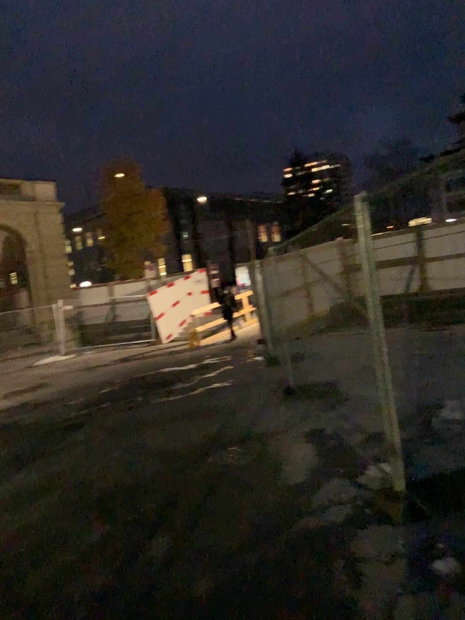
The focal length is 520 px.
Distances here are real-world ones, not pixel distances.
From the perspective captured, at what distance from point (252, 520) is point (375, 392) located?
46.5 inches

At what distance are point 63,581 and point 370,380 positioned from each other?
2357 millimetres

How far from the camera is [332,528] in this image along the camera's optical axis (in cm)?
311

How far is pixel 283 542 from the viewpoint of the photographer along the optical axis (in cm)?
300

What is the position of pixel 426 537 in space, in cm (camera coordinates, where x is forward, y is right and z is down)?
(283, 107, 129)

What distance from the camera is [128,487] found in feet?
14.1

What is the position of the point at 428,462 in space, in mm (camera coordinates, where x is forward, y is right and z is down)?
(2805, 1074, 868)

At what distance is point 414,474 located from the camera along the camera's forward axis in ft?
10.2

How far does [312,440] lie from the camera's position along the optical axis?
4.73 m

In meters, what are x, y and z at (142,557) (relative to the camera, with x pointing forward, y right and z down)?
(3.08, -0.53, 1.52)

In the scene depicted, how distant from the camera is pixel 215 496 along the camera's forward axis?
3.87 metres

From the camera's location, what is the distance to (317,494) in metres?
3.61

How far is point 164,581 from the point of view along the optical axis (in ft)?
9.16

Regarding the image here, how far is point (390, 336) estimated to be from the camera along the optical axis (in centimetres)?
312
